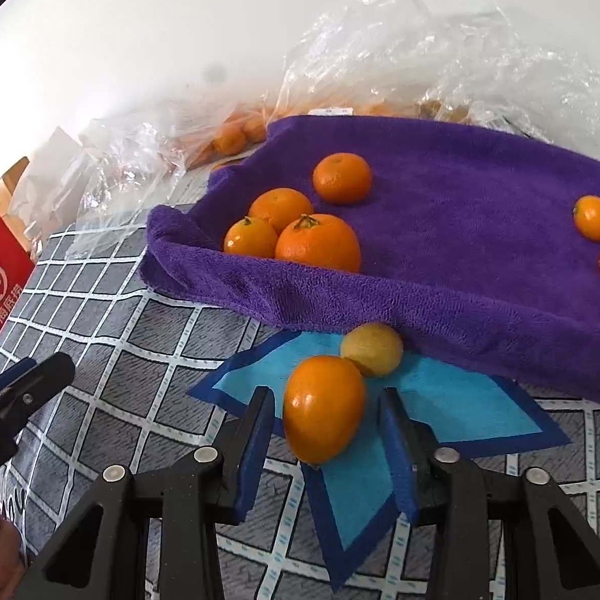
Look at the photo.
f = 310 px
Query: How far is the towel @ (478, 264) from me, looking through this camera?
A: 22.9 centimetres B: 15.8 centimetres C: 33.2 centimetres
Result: B: 15.8 centimetres
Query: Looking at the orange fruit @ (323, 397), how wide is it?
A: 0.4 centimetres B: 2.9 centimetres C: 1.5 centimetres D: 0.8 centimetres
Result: B: 2.9 centimetres
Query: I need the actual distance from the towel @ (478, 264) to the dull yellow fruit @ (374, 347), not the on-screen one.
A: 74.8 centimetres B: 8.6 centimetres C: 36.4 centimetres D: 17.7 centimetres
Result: B: 8.6 centimetres
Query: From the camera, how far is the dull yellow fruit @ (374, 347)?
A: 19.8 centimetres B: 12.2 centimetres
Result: B: 12.2 centimetres
